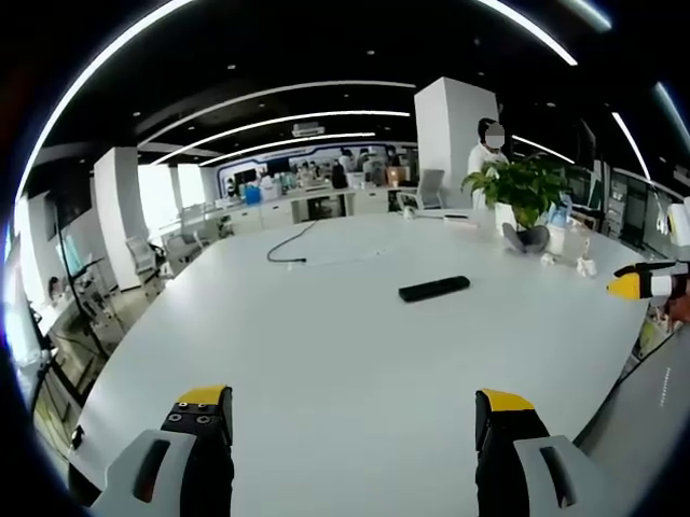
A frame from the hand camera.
farther target (the white tabletop at column 323, row 345, the surface at column 444, row 298) ... The surface at column 444, row 298
